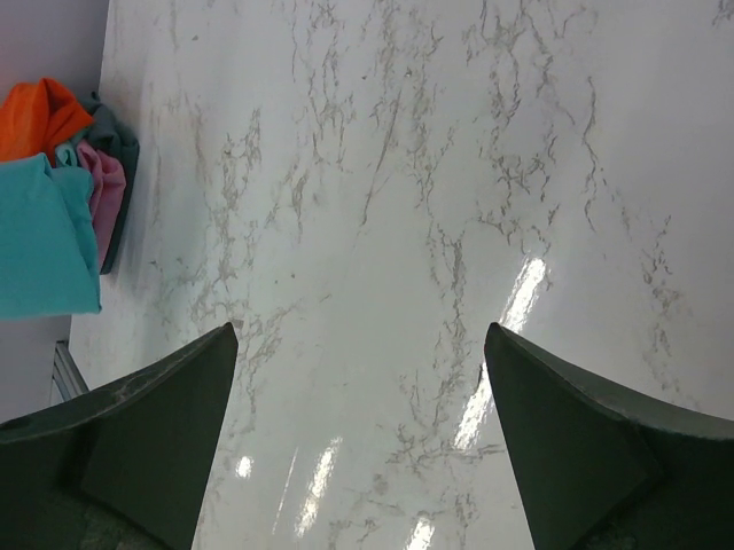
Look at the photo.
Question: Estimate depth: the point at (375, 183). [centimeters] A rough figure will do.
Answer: Roughly 29 cm from the viewpoint.

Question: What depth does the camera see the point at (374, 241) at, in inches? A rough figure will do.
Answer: I'd say 11 in.

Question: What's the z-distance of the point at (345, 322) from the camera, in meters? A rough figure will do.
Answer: It's about 0.31 m away.

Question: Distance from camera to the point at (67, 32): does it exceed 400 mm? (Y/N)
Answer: Y

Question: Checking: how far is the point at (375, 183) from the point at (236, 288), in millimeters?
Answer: About 181 mm, straight-line.

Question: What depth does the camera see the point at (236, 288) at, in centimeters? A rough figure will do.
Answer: Close to 40 cm.

